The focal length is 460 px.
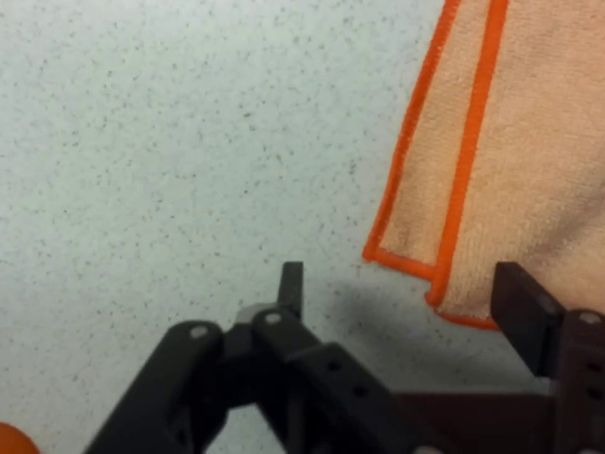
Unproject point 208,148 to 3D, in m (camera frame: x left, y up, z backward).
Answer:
(0.041, 0.034, -0.201)

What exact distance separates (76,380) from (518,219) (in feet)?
0.722

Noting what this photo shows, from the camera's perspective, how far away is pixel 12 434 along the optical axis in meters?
0.241

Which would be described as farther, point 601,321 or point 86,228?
point 86,228

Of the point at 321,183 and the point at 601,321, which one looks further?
the point at 321,183

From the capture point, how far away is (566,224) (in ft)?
0.576

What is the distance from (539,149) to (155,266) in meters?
0.170

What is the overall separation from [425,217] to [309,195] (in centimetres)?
4.9

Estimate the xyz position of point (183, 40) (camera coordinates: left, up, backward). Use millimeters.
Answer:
(50, 79, -197)

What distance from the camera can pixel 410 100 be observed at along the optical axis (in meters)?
0.181

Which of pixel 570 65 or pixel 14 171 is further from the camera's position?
pixel 14 171

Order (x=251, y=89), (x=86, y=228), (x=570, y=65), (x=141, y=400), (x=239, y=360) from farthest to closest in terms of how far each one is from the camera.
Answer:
(x=86, y=228)
(x=251, y=89)
(x=570, y=65)
(x=239, y=360)
(x=141, y=400)

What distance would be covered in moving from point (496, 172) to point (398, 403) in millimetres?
124

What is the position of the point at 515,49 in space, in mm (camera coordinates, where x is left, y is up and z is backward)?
(-79, 66, -171)

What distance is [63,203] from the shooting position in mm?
220

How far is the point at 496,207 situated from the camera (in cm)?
18.0

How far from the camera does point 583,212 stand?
6.83 inches

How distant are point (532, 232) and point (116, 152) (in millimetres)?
180

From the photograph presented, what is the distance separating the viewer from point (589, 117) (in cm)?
16.9

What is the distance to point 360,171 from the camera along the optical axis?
189mm

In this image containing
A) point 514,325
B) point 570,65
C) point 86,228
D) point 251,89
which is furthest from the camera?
point 86,228

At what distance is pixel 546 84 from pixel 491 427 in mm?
135

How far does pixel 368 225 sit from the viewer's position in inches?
7.54
